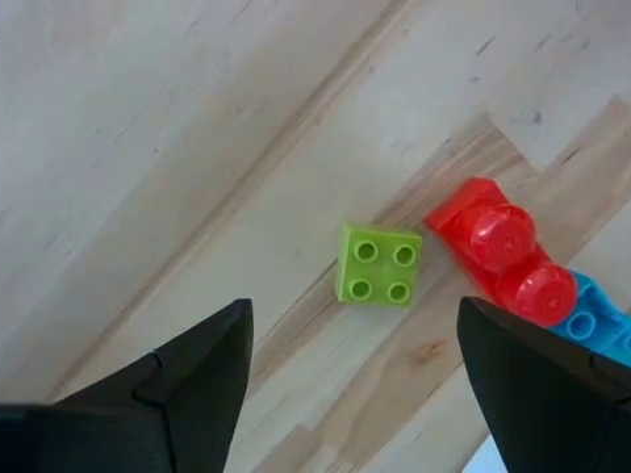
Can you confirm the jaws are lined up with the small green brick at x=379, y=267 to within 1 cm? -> nope
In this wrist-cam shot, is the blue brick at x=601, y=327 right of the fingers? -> yep
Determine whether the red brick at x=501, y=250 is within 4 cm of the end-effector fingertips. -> nope
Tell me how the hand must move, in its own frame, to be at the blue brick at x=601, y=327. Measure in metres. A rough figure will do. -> 0.12 right; 0.05 down; 0.07 forward
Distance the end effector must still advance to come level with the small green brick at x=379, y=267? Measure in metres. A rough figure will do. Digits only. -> 0.07
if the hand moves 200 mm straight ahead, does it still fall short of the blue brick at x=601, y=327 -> nope
